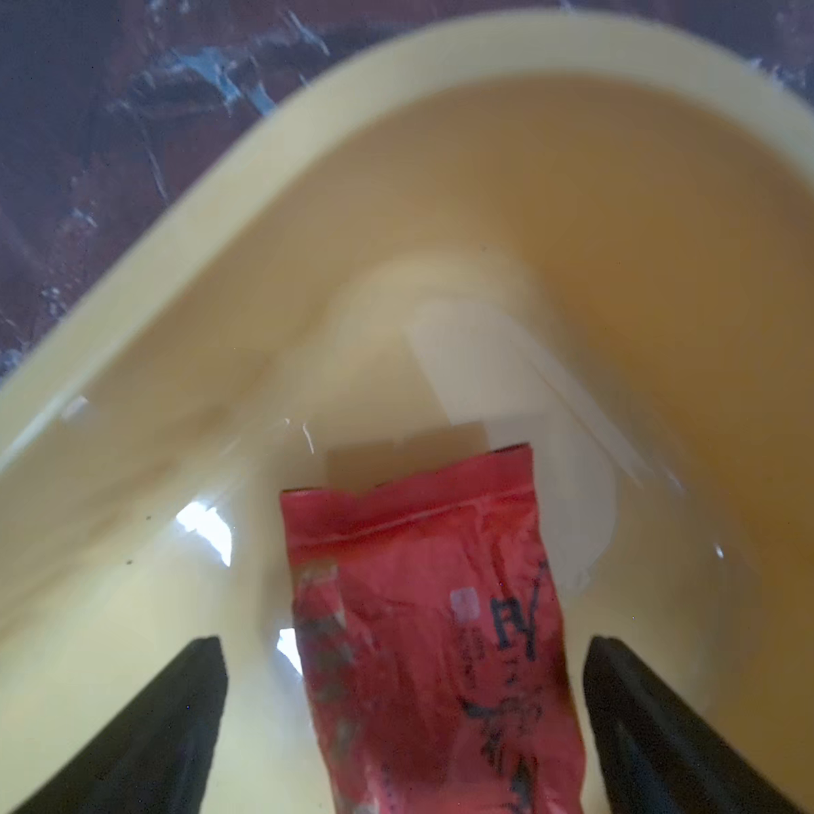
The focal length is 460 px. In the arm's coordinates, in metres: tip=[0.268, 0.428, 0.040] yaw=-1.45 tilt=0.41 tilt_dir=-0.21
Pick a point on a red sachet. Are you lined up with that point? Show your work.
Red sachet: at (425, 603)
Going straight down, the gripper lands at: (405, 661)
Offset right in the picture ~ 0.003 m
Offset up in the picture ~ 0.014 m
Picture right, in the arm's axes = (cos(yaw), sin(yaw)) = (cos(-1.45), sin(-1.45)) = (0.121, -0.993)
Picture up, in the arm's axes = (-sin(yaw), cos(yaw)) = (0.993, 0.121)
Move = offset right * picture right + offset up * picture up = 0.003 * (0.121, -0.993) + 0.014 * (0.993, 0.121) = (0.014, -0.001) m
New position = tip + move = (0.268, 0.428) + (0.014, -0.001) = (0.282, 0.427) m
Distance to move = sqrt(0.014**2 + (-0.001)**2) = 0.014 m
Lined up (within 0.02 m)? 0.014 < 0.02, so yes
